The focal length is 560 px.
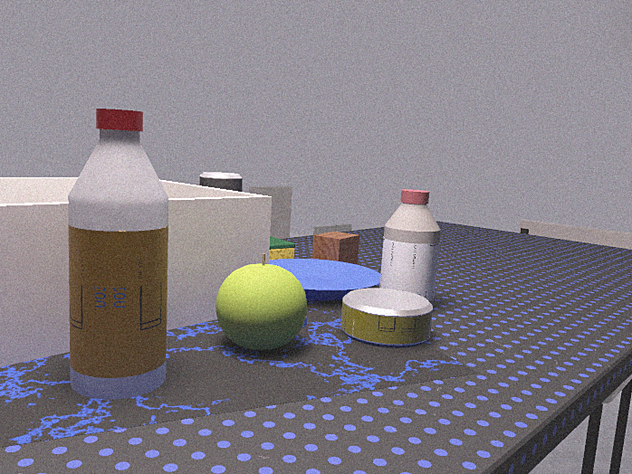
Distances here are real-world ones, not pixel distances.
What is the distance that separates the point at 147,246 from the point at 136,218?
20mm

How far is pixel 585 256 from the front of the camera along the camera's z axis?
105.1cm

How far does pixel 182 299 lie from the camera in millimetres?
518

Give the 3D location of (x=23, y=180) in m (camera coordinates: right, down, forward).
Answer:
(-0.336, -0.065, 0.634)

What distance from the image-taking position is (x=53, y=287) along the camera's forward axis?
42.9 cm

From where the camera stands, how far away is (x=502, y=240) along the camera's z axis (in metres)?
1.195

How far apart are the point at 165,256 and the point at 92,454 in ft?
0.440

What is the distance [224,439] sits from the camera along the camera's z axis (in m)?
0.330

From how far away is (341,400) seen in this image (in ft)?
1.285

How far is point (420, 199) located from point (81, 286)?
364 millimetres

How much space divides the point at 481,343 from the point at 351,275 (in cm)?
22.9

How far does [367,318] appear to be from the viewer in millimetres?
499

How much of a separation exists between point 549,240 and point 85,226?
3.607 feet

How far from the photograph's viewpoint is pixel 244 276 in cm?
45.6

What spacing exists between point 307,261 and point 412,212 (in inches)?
8.07

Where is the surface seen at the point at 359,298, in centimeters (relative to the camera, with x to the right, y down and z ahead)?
(4.1, 5.8, 52.9)

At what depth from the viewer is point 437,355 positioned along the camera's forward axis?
0.491 m

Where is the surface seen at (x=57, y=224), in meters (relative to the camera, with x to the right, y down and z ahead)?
(-0.198, -0.009, 0.424)
